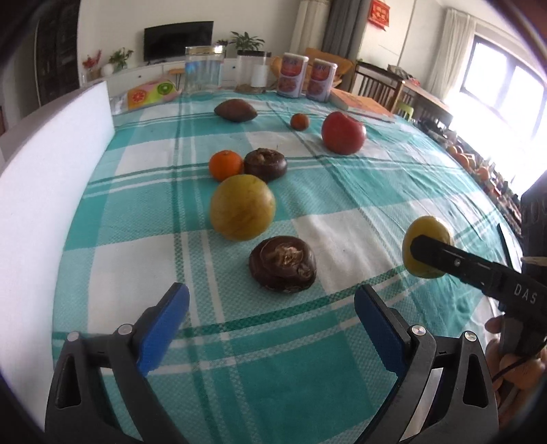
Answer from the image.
Operator: Please tell me whether the point at [423, 333] or the point at [307, 320] is farther from the camera.
Robot: the point at [307, 320]
Operator: What distance is there between the point at [237, 286] and the point at [307, 320], in cm?
Robot: about 5.3 cm
Operator: Which of the two, the point at [114, 133] or the point at [237, 286], is further from the camera?
Robot: the point at [114, 133]
Operator: Pick the farther one: the point at [396, 303] or the point at [401, 131].
Robot: the point at [401, 131]
Operator: The point at [222, 152] is how far from the camera, in cm?
Robot: about 20.0 cm
Operator: Estimate the real-world distance between the point at [114, 133] and the point at [222, 152]. [cm]
Robot: about 22.6 cm
Operator: Checking: how far is the point at [423, 333] from the point at [396, 303], in cm?
Robot: about 9.4 cm
